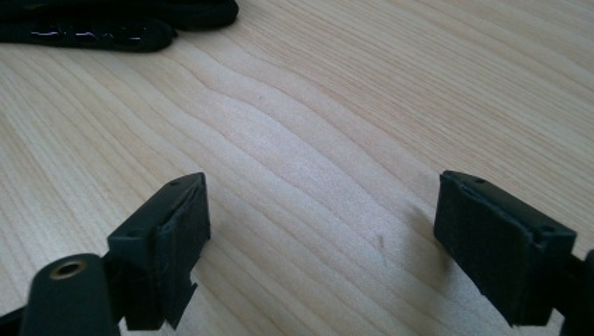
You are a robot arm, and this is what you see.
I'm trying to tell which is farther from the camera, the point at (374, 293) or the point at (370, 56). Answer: point at (370, 56)
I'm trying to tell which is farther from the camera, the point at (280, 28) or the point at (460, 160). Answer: point at (280, 28)
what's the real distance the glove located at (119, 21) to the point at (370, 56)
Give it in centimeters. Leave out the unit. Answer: 11.9
